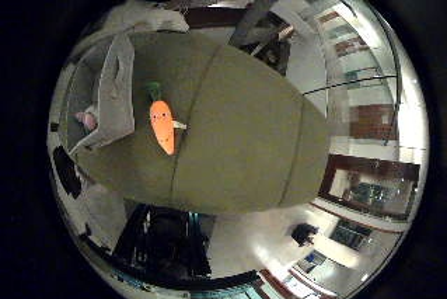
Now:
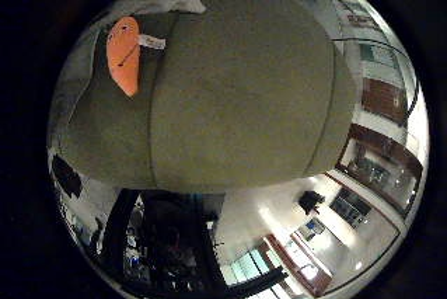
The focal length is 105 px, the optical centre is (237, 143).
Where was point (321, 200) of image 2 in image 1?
[315, 230]
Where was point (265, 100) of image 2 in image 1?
[239, 158]
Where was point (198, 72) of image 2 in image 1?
[203, 145]
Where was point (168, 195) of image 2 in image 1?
[171, 216]
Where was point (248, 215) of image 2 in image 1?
[238, 249]
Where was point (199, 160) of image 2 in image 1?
[200, 191]
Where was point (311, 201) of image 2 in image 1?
[304, 232]
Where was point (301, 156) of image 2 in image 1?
[272, 191]
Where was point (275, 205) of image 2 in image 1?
[267, 240]
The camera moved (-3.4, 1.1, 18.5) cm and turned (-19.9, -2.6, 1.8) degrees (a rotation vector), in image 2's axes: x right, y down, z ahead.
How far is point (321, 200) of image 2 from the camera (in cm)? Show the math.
In image 1: (315, 230)
Lens distortion: too large to triangulate
Depth by eye: about 138.1 cm
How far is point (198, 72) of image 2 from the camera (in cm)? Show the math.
In image 1: (203, 145)
Lens distortion: too large to triangulate
Depth by eye: about 15.3 cm
